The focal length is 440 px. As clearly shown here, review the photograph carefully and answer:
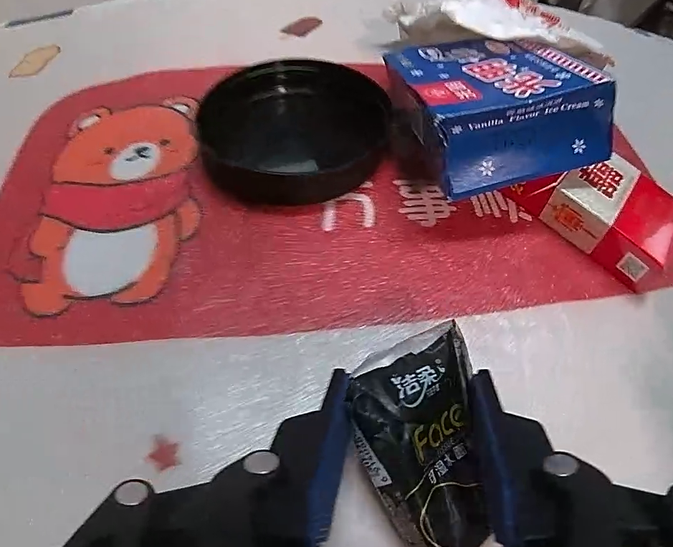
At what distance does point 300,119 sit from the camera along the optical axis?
20.5 centimetres

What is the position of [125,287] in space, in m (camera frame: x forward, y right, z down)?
(0.162, -0.084, 0.006)

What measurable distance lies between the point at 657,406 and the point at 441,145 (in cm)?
13.7

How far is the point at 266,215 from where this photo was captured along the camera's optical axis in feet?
0.602

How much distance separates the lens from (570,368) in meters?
0.149

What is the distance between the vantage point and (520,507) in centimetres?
6.6

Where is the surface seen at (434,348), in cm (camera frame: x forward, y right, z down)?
(12.6, 2.9, 2.2)

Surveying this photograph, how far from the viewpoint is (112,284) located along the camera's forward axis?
0.531ft

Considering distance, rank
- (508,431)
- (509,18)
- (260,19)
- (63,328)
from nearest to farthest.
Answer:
(508,431)
(63,328)
(509,18)
(260,19)

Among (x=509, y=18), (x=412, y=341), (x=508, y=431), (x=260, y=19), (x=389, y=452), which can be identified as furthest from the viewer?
(x=260, y=19)

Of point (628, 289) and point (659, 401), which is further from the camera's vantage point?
point (628, 289)

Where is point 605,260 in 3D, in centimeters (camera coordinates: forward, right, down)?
(17.2, 12.0, -0.6)

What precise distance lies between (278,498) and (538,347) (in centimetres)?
11.9

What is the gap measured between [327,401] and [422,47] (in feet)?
0.567

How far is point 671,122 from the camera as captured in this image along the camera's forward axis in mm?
256

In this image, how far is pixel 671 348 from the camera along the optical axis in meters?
0.152

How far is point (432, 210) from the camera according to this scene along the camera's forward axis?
7.45 inches

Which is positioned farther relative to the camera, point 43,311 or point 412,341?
point 43,311

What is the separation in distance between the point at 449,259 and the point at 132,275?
0.129m

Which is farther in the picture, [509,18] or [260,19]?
[260,19]

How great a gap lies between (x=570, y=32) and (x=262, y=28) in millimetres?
208

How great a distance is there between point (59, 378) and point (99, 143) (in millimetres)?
128

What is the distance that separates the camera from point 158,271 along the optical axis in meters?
0.166
